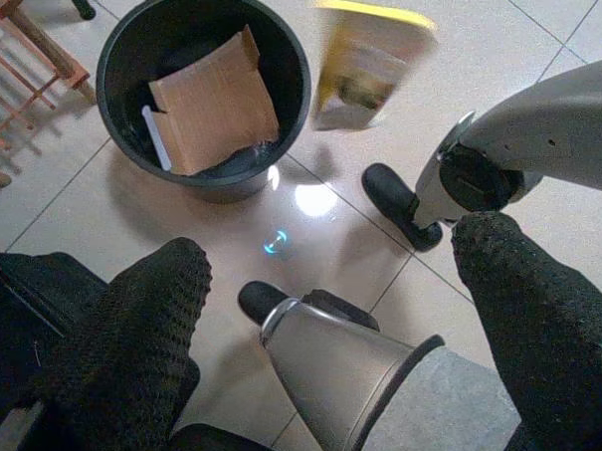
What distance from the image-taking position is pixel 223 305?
65.8cm

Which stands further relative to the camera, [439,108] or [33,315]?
[439,108]

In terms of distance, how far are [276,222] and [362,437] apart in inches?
20.14

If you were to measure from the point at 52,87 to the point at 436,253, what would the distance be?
701 millimetres

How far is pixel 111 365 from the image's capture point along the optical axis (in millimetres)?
61

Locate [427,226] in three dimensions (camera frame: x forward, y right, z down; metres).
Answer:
(0.673, 0.209, 0.002)

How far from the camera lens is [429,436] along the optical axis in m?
0.16

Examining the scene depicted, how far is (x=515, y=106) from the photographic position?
0.30 m

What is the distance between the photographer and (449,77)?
0.72 metres

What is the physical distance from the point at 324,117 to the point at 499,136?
0.822 ft

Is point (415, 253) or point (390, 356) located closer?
point (390, 356)

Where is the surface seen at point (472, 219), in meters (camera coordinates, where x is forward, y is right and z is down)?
(0.097, 0.041, -0.001)

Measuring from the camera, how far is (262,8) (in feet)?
1.73

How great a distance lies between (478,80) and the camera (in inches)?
28.50

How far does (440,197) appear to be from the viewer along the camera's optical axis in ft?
1.63

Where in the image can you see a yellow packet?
[372, 65]

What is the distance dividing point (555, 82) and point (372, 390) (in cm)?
23.7
